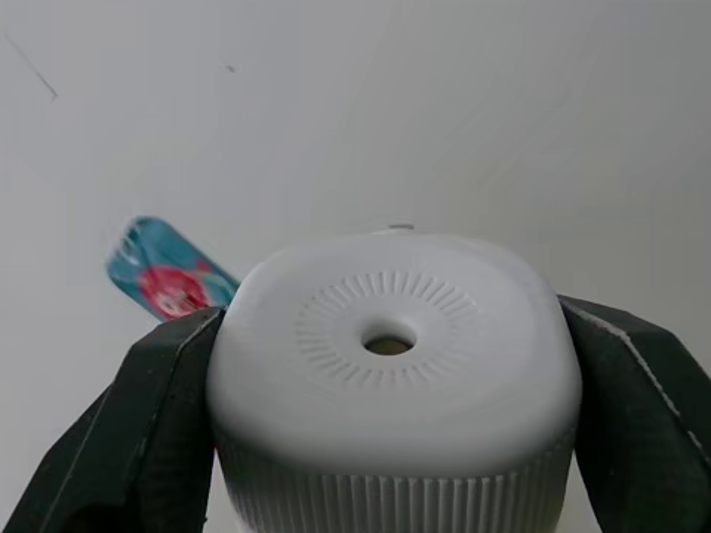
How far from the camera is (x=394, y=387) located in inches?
3.18

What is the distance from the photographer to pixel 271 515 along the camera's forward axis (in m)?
0.08

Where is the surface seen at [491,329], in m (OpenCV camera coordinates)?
(0.020, 0.009, 0.087)

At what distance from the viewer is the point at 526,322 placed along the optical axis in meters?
0.09

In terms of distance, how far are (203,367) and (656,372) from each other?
5.9cm

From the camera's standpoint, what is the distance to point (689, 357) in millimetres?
70

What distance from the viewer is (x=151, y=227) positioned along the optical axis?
25.3 cm

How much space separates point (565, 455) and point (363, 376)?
29mm

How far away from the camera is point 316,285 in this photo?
9.7cm

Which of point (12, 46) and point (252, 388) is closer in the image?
point (252, 388)

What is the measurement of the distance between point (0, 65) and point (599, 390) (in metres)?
0.25

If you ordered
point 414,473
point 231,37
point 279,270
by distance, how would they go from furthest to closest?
point 231,37
point 279,270
point 414,473

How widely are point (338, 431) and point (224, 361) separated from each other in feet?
0.07

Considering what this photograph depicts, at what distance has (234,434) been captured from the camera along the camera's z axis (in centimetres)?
7.6

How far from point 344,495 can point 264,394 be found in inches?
0.67

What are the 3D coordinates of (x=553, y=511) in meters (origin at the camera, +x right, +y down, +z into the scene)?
(0.028, 0.034, 0.082)

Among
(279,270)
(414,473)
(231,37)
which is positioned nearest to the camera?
(414,473)

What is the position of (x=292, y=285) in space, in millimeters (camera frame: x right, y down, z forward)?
(-11, 3, 97)

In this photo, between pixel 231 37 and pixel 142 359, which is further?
pixel 231 37

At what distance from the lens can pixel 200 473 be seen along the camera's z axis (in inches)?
3.09

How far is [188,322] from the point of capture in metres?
0.09

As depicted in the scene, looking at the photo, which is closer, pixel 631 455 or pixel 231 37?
pixel 631 455

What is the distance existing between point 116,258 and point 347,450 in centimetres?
23.5
